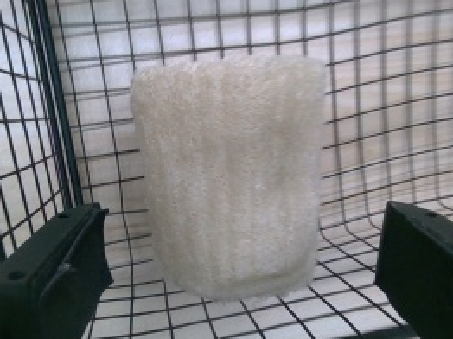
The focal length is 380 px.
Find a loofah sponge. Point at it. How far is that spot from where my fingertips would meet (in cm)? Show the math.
Where the fingertips would meet: at (237, 225), depth ≈ 11.4 cm
Loofah sponge: at (229, 111), depth ≈ 10.4 cm
Forward = object depth - fingertip depth = 10.4 - 11.4 = -1.0 cm
Right of the fingertips ≈ -0.3 cm
Down from the fingertips ≈ -3.2 cm
Straight-line distance = sqrt(forward^2 + right^2 + down^2) = sqrt((-1.0)^2 + (-0.3)^2 + (-3.2)^2) = 3.4 cm
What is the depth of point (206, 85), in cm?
10.3
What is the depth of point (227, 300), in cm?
12.2
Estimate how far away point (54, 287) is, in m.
0.070
